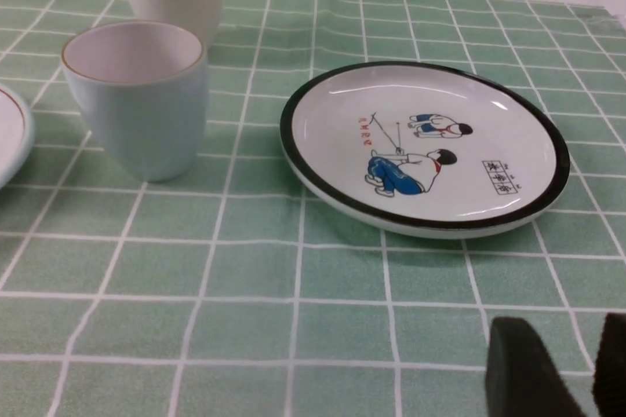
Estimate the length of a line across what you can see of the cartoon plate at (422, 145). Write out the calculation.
Physical size ≈ 18.8 cm
Opposite edges: (280, 130), (569, 171)
Size in pixels = √((569 - 280)² + (171 - 130)²) = 292 px
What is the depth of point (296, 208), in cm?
32.1
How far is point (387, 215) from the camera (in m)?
0.291
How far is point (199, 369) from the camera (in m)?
0.238
